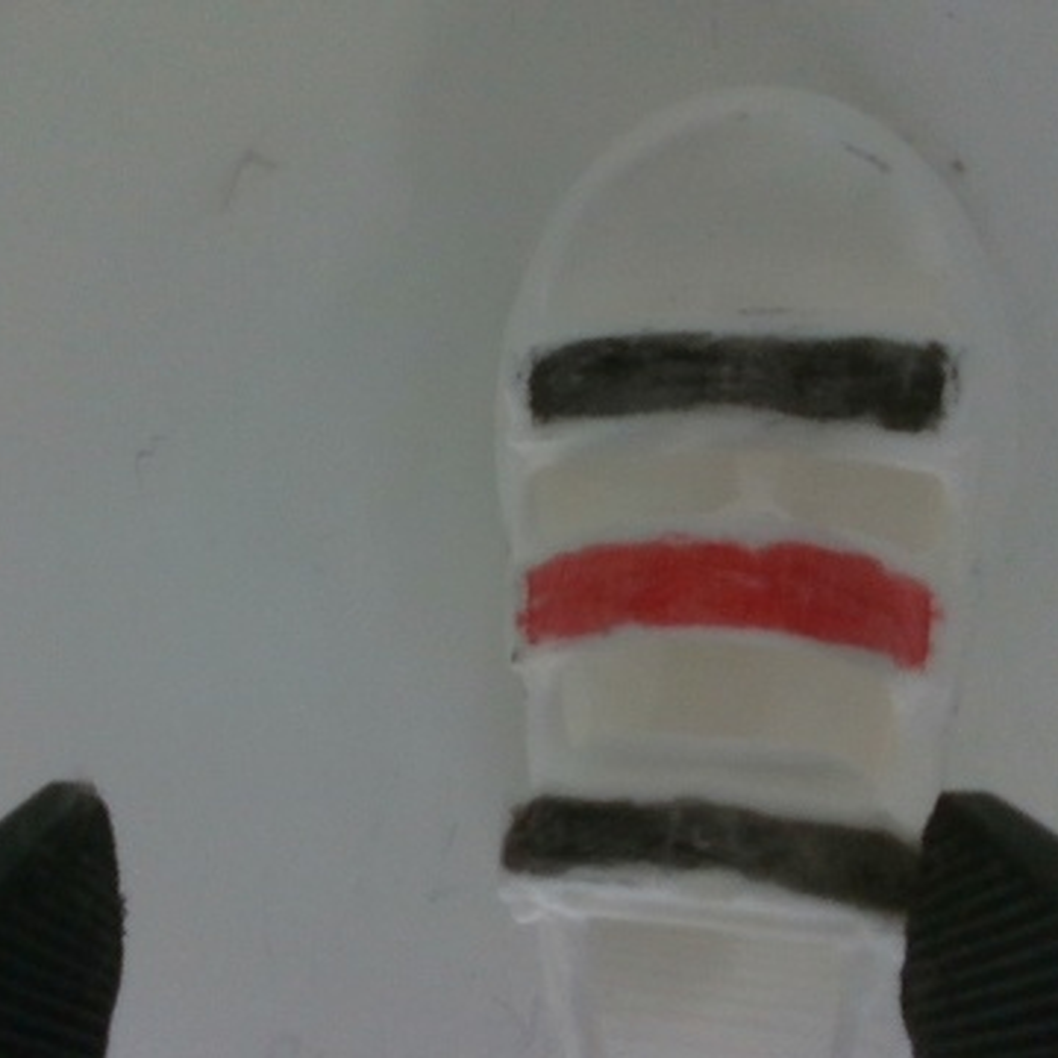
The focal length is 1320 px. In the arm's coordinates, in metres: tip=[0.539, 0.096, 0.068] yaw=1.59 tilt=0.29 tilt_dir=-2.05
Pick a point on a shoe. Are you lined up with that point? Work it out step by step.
Shoe: pixel (736, 559)
Going straight down, the gripper lands at: (520, 857)
Error right in the image ≈ 0.019 m
Error up in the image ≈ 0.029 m
Image right, in the arm's axes = (cos(yaw), sin(yaw)) = (cos(1.59), sin(1.59)) = (-0.019, 1.000)
Image up, in the arm's axes = (-sin(yaw), cos(yaw)) = (-1.000, -0.019)
Move = error right × image right + error up × image up = 0.019 × (-0.019, 1.000) + 0.029 × (-1.000, -0.019) = (-0.029, 0.018) m
Target = tip + move = (0.539, 0.096) + (-0.029, 0.018) = (0.510, 0.114) m
Distance to move = √((-0.029)² + 0.018²) = 0.034 m
Lined up (within 0.02 m)? 0.034 ≥ 0.02, so no
